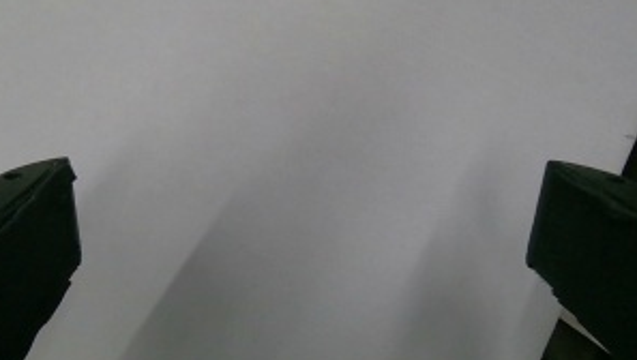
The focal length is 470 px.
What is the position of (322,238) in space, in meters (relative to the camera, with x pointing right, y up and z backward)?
(0.001, -0.016, -0.131)

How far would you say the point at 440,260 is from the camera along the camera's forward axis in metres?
0.13

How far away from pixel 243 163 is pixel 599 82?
11.4cm

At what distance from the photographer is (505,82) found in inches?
5.99

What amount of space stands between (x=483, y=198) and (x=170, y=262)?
9.0cm

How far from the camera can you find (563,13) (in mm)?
163

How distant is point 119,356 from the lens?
0.12 m

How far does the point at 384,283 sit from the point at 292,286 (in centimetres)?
2.5

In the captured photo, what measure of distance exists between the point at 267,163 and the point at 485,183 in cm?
6.3

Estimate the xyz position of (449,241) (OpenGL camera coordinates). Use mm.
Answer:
(35, -17, -133)

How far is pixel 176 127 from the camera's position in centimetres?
14.2

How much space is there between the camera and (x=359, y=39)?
0.16 metres

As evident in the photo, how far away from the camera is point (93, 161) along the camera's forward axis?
0.14m

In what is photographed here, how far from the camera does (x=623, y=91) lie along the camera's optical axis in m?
0.15

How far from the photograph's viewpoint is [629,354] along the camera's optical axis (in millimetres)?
76

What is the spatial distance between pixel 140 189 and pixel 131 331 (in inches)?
1.58

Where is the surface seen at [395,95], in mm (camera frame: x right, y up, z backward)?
(24, 27, -149)

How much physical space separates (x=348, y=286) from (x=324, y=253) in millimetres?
11
